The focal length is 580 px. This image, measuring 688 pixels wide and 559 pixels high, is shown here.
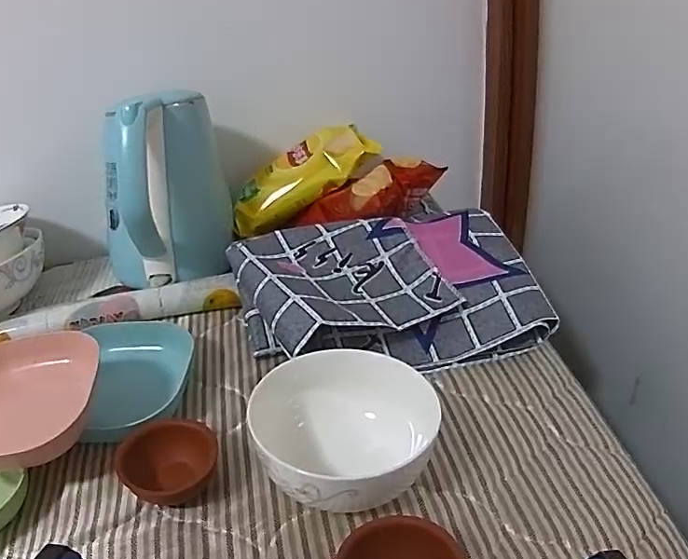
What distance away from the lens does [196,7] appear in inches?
24.39

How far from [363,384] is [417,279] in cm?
15.7

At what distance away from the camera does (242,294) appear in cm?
52.5

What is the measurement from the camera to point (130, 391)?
45.5 centimetres

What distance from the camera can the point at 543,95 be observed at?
0.671 meters

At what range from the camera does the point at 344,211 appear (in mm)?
591

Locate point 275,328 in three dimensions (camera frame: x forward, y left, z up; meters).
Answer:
(0.453, 0.054, -0.038)

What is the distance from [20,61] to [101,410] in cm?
45.5

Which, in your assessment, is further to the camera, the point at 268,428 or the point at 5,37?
the point at 5,37

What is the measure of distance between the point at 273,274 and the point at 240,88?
305 millimetres

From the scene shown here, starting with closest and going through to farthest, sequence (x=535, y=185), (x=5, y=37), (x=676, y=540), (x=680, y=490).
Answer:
(x=676, y=540), (x=680, y=490), (x=5, y=37), (x=535, y=185)

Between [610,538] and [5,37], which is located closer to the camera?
[610,538]

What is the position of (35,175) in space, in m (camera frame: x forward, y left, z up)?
(0.653, 0.388, 0.148)

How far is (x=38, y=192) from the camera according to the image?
2.174 ft

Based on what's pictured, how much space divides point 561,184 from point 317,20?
14.02 inches

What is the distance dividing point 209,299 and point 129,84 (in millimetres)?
305

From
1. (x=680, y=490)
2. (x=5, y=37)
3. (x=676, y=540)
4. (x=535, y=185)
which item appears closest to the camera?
(x=676, y=540)

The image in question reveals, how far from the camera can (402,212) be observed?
2.048ft

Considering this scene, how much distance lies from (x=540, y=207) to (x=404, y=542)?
0.547 metres

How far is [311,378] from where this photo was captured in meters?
0.397

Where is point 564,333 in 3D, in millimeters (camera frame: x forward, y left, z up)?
(700, -284, -61)

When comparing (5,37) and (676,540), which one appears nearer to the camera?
(676,540)

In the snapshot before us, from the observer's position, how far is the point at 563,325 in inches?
27.73
